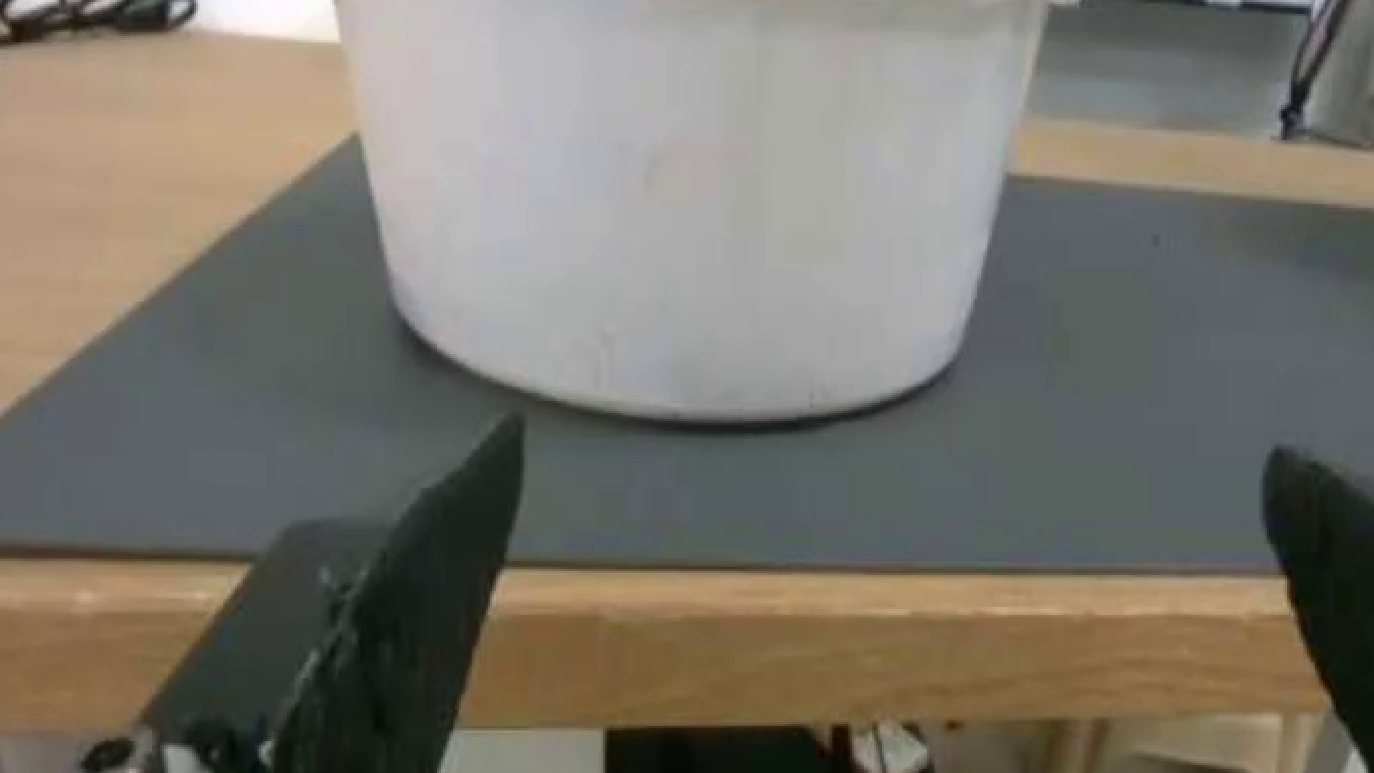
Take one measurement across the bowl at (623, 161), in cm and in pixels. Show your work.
Real size ≈ 18.4 cm
Opposite edges: (356, 123), (994, 215)
Size in pixels = √((994 − 356)² + (215 − 123)²) = 645 px
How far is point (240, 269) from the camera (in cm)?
33.3
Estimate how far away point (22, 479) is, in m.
0.219
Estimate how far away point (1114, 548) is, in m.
0.256
